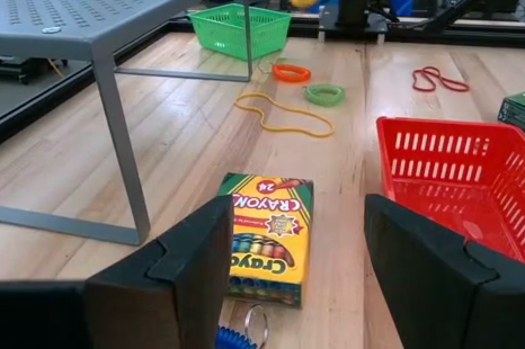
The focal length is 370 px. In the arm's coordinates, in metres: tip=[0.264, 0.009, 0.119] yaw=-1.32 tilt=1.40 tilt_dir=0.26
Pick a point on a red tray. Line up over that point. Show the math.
Red tray: at (469, 175)
Where the gripper would land: below the image
Error right in the image ~ 0.161 m
Error up in the image ~ 0.179 m
Image right, in the arm's axes = (cos(yaw), sin(yaw)) = (cos(-1.32), sin(-1.32)) = (0.248, -0.969)
Image up, in the arm's axes = (-sin(yaw), cos(yaw)) = (0.969, 0.248)
Move = error right * image right + error up * image up = 0.161 * (0.248, -0.969) + 0.179 * (0.969, 0.248) = (0.213, -0.112) m
New position = tip + move = (0.264, 0.009) + (0.213, -0.112) = (0.477, -0.103) m
Distance to move = sqrt(0.213**2 + (-0.112)**2) = 0.241 m
Lined up already (within 0.02 m)? 0.241 >= 0.02, so no
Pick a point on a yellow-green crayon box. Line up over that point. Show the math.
Yellow-green crayon box: at (270, 198)
Where the gripper would land: below the image
Error right in the image ~ -0.011 m
Error up in the image ~ 0.134 m
Image right, in the arm's axes = (cos(yaw), sin(yaw)) = (cos(-1.32), sin(-1.32)) = (0.248, -0.969)
Image up, in the arm's axes = (-sin(yaw), cos(yaw)) = (0.969, 0.248)
Move = error right * image right + error up * image up = -0.011 * (0.248, -0.969) + 0.134 * (0.969, 0.248) = (0.127, 0.044) m
New position = tip + move = (0.264, 0.009) + (0.127, 0.044) = (0.391, 0.053) m
Distance to move = sqrt(0.127**2 + 0.044**2) = 0.134 m
Lined up already (within 0.02 m)? 0.134 >= 0.02, so no
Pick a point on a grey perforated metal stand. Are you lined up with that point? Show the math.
Grey perforated metal stand: at (60, 12)
Where the gripper would land: below the image
Error right in the image ~ -0.147 m
Error up in the image ~ 0.167 m
Image right, in the arm's axes = (cos(yaw), sin(yaw)) = (cos(-1.32), sin(-1.32)) = (0.248, -0.969)
Image up, in the arm's axes = (-sin(yaw), cos(yaw)) = (0.969, 0.248)
Move = error right * image right + error up * image up = -0.147 * (0.248, -0.969) + 0.167 * (0.969, 0.248) = (0.125, 0.184) m
New position = tip + move = (0.264, 0.009) + (0.125, 0.184) = (0.389, 0.193) m
Distance to move = sqrt(0.125**2 + 0.184**2) = 0.222 m
Lined up (within 0.02 m)? 0.222 >= 0.02, so no
